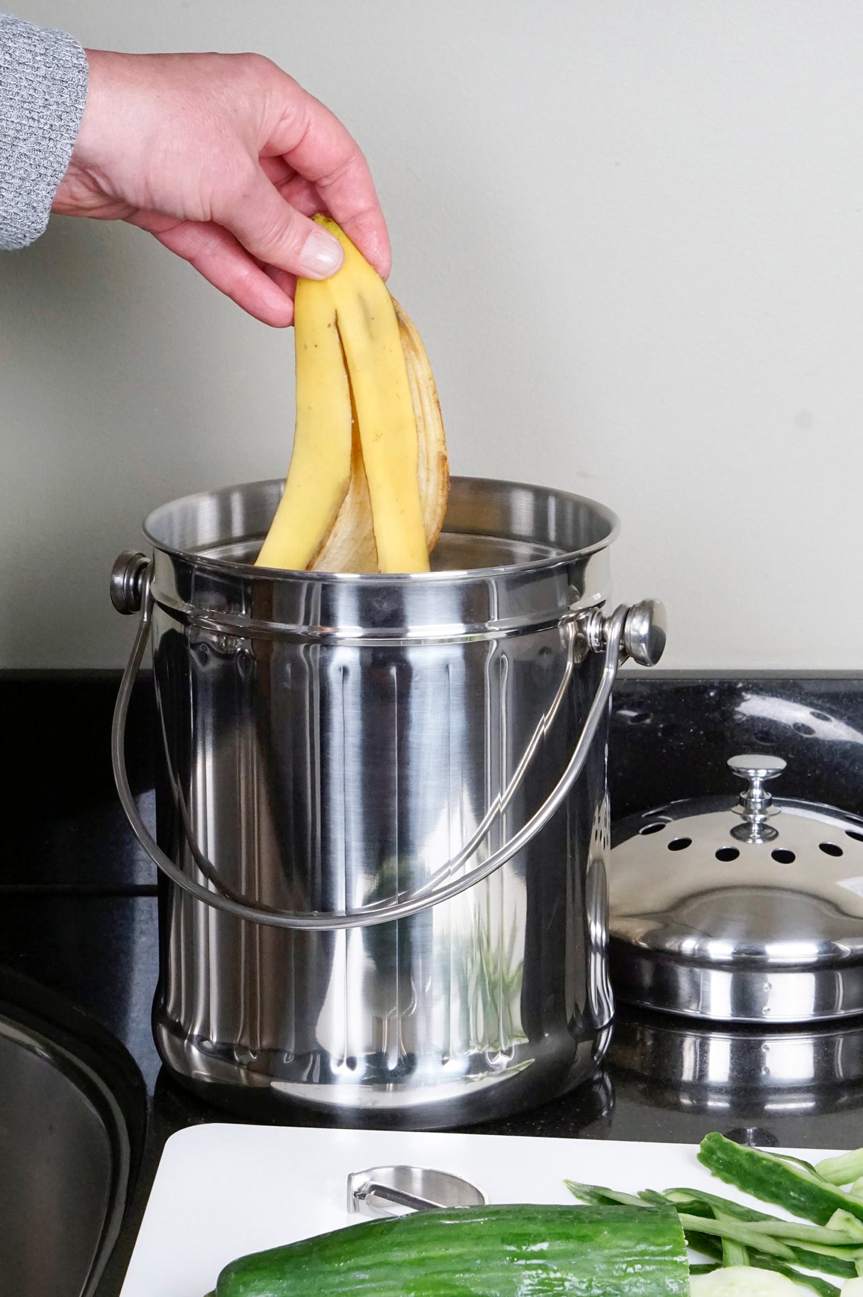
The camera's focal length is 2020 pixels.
<question>Distance between the banana peel at <381, 442> and the bucket rim at <383, 576> please
(Unit: cm)</question>
<answer>8</answer>
<question>Tell me how long the bucket rim is, end to end. (Unit: cm)</question>
<answer>17</answer>
<question>What would you say the width of the bucket carrying handle is, in cm?</question>
<answer>21</answer>
